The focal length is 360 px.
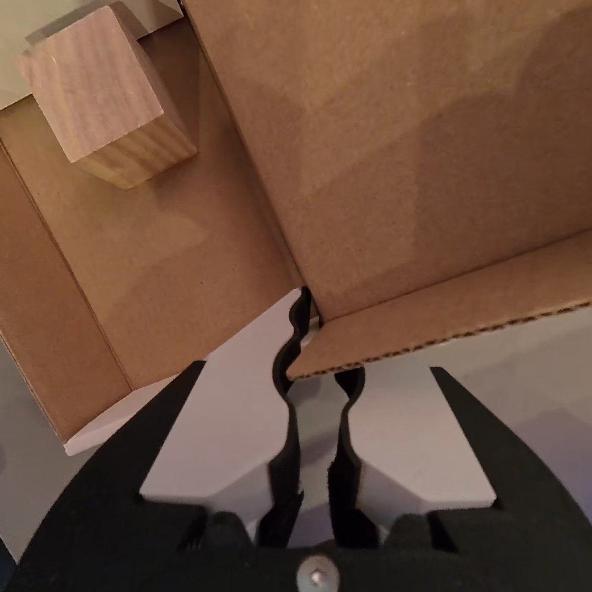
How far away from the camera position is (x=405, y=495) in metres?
0.060

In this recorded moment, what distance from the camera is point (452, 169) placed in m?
0.090

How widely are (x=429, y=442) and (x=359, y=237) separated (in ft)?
0.201

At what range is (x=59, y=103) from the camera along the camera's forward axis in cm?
14.0

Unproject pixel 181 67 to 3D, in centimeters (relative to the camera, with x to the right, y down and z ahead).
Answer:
(-5.0, -10.0, 17.5)

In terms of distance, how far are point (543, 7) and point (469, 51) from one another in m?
0.014

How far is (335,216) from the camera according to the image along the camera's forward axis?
0.111 metres

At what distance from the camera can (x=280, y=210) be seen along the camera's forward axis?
0.121m

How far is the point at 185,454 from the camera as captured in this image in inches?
2.75

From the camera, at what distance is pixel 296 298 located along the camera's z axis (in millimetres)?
123

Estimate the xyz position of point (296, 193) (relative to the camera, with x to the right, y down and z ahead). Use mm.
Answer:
(1, -31, 116)

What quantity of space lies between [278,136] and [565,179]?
77 millimetres

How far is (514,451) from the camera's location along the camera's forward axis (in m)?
0.067

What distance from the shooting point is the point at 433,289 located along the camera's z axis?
0.095 metres

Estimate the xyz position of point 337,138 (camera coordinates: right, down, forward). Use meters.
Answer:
(0.012, -0.043, 0.105)

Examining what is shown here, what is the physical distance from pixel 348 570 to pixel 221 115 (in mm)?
179
